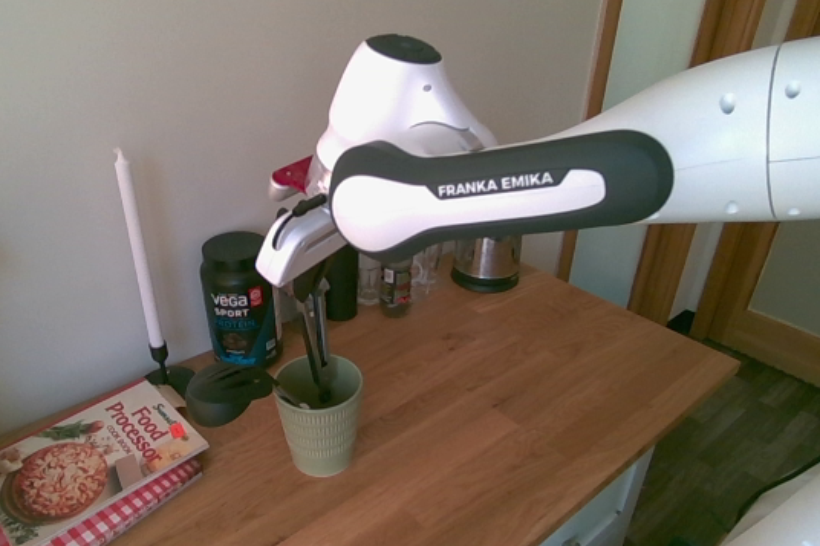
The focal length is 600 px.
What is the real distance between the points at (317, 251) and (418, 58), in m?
0.23
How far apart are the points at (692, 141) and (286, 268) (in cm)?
38.3
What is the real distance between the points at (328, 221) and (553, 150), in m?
0.28
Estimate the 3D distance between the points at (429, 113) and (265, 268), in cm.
23.3
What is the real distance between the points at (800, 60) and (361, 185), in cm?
28.7
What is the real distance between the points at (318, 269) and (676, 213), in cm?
41.7
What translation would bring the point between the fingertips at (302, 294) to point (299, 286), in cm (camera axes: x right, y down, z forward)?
-0.2, -1.0, -2.2
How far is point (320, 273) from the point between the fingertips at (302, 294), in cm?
5.4
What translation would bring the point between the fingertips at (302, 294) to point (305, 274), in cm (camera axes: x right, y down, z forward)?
0.7, -2.5, -5.0
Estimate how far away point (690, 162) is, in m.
0.38
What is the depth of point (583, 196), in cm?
40.2
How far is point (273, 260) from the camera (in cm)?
63.1
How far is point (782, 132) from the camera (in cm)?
35.3
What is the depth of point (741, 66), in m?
0.38
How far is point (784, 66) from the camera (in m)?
0.36
